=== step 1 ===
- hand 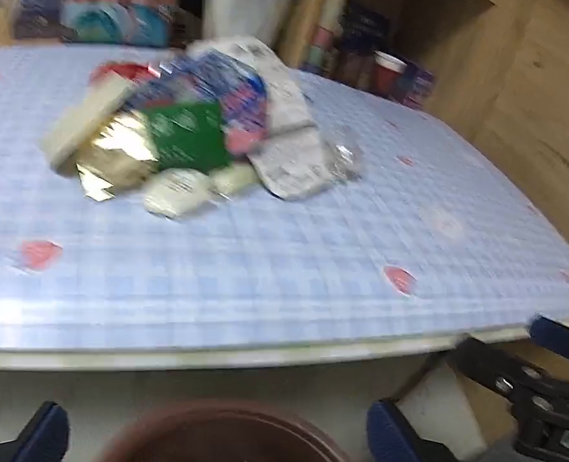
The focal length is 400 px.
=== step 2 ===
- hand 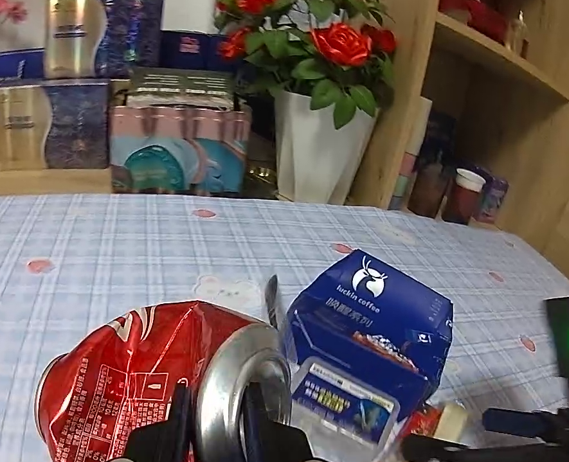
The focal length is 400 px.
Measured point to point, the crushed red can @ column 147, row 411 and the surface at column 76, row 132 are 0.632 m apart.
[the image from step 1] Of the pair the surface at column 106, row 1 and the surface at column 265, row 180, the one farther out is the surface at column 106, row 1.
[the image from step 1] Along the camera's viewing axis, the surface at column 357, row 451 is 0.687 m out.
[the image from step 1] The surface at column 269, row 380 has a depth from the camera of 0.750 m.
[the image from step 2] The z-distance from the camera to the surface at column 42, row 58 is 0.625 m.
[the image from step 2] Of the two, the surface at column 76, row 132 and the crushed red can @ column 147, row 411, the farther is the surface at column 76, row 132.
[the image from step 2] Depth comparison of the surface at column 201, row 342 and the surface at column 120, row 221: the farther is the surface at column 120, row 221.
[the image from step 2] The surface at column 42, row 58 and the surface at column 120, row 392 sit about 0.761 m from each other.
